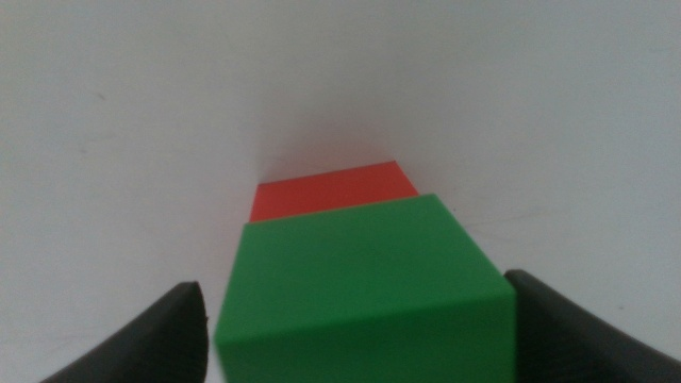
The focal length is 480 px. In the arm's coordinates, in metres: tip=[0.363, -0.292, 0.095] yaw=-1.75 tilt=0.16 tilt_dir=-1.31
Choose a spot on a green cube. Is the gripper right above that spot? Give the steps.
Green cube: pixel (369, 299)
Going straight down, the gripper lands at: (327, 230)
Gap right in the picture ≈ -0.001 m
Gap up in the picture ≈ 0.019 m (measured in the arm's xy plane; from this camera angle, the point appears below the landing spot)
Picture right, in the arm's axes = (cos(yaw), sin(yaw)) = (cos(-1.75), sin(-1.75)) = (-0.178, -0.984)
Picture up, in the arm's axes = (-sin(yaw), cos(yaw)) = (0.984, -0.178)
Move = gap right × picture right + gap up × picture up = -0.001 × (-0.178, -0.984) + 0.019 × (0.984, -0.178) = (0.019, -0.002) m
New position = tip + move = (0.363, -0.292) + (0.019, -0.002) = (0.382, -0.294) m
Length of the move = √(0.019² + (-0.002)²) = 0.019 m
Lined up (within 0.02 m)? 0.019 < 0.02, so yes
